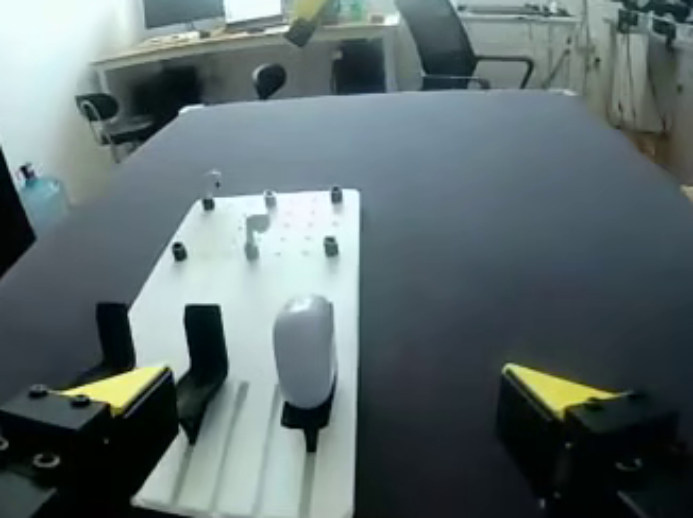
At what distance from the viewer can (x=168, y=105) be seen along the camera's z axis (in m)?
2.437

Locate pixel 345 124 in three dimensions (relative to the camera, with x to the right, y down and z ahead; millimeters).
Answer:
(-1, -181, 583)

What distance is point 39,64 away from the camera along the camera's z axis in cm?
168.5

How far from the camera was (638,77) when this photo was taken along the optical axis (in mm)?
1735

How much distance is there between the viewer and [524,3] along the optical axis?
2.141 meters

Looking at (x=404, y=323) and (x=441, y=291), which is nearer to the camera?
(x=404, y=323)

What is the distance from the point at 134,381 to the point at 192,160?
47.6 centimetres

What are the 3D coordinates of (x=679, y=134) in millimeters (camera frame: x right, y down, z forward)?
(1395, -468, 1433)

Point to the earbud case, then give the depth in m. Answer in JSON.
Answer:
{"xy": [305, 353], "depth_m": 0.185}

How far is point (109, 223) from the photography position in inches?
16.05

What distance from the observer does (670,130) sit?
1505 mm

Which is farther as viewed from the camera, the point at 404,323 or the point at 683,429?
the point at 404,323

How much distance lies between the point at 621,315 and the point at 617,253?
72mm

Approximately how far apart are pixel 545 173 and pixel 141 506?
0.434 meters

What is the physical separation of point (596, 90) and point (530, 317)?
2471mm

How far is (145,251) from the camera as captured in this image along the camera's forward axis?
361 mm

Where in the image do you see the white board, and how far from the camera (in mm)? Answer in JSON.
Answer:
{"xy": [254, 480], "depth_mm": 182}

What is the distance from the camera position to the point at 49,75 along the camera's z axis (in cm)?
177.7
